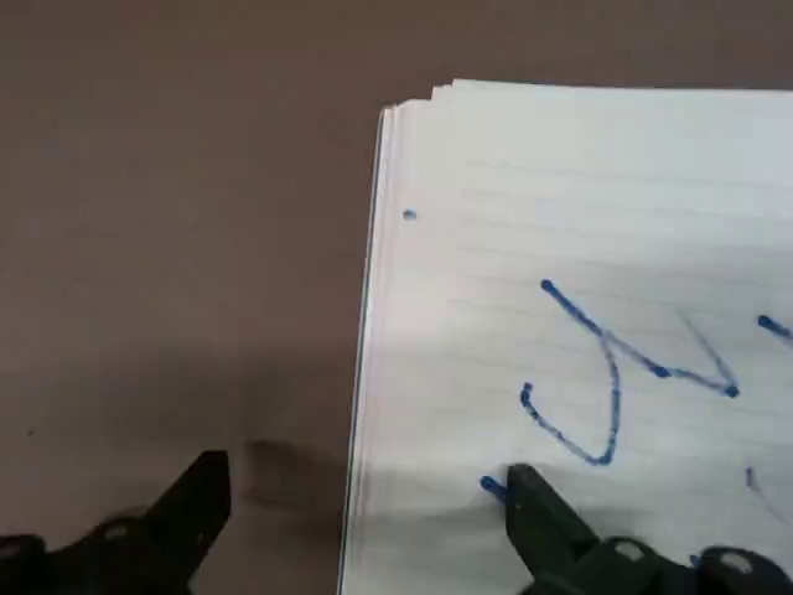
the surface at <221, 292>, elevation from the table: 0 centimeters
